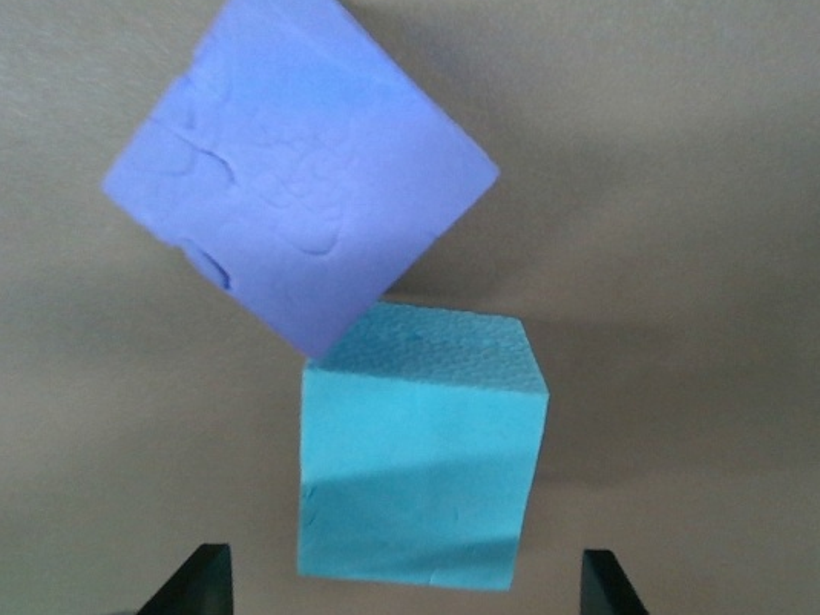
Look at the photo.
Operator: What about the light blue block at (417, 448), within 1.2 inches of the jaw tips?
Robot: no
